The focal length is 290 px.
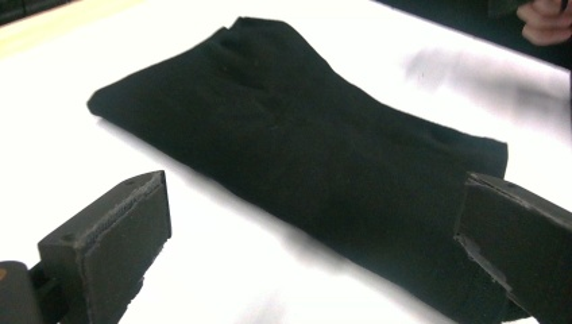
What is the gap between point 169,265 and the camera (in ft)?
0.581

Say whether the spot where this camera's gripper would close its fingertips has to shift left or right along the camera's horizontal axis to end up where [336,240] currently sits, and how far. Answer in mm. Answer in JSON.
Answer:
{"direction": "right", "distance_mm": 24}

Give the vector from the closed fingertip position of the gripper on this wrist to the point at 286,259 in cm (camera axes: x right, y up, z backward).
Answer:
(-0.9, -5.5, -7.5)

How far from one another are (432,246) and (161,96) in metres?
0.250

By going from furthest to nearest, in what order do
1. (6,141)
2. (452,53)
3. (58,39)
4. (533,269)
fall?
(452,53) → (58,39) → (6,141) → (533,269)

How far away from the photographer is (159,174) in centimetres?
8.1

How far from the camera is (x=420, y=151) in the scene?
0.846ft

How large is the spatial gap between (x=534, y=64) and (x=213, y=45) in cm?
42.5

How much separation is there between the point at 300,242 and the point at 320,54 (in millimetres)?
228

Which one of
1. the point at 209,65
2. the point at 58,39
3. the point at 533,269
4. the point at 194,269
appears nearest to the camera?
the point at 533,269

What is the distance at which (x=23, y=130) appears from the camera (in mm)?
225

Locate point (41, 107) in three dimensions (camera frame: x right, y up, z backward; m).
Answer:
(-0.203, 0.046, -0.241)

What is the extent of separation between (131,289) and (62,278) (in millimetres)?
17

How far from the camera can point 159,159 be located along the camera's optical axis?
22.2cm

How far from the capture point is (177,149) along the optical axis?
228 millimetres

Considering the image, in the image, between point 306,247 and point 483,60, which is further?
point 483,60

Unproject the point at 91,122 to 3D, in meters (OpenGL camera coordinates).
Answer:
(-0.159, 0.033, -0.237)

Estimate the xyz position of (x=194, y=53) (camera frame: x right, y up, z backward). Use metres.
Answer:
(-0.096, 0.114, -0.306)

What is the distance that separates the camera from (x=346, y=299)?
179 millimetres

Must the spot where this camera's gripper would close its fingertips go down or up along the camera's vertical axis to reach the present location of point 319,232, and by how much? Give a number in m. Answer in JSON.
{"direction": "down", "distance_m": 0.040}

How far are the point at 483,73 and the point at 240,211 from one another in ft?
1.161

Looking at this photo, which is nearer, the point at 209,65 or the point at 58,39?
the point at 209,65

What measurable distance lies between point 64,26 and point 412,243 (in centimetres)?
44.6

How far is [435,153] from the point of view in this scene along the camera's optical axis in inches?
10.22

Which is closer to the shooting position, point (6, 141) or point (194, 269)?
point (194, 269)

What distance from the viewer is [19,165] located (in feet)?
0.675

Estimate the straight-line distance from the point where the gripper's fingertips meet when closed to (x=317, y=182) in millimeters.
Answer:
112
